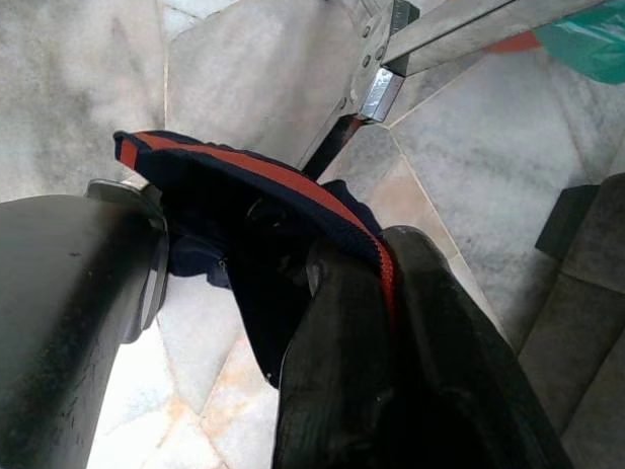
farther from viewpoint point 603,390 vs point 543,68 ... point 543,68
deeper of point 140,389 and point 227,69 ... point 140,389
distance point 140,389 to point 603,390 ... 59 centimetres
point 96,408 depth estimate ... 14 centimetres
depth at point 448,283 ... 7 centimetres
